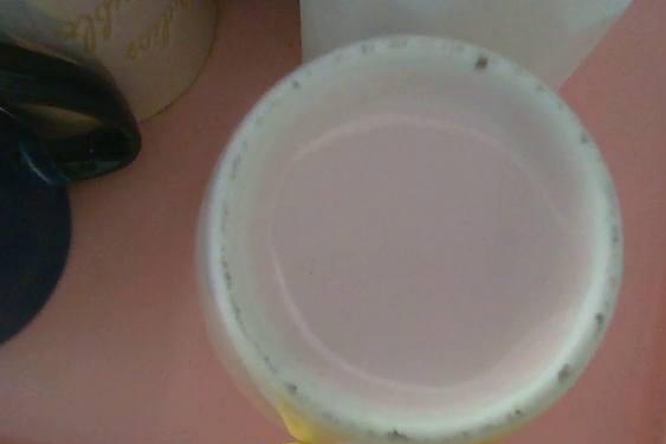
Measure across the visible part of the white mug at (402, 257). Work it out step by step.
True span: about 5.4 cm
Edge pixels: (278, 414), (541, 83)
Span in the image = sqrt((541 - 278)^2 + (414 - 83)^2) = 423 px
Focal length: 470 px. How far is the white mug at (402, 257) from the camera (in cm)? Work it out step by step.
Depth = focal length * true span / span in the image = 470 * 5.4 / 423 = 6.0 cm
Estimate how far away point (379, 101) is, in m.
0.061
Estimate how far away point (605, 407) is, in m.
0.163
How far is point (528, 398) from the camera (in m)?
0.056
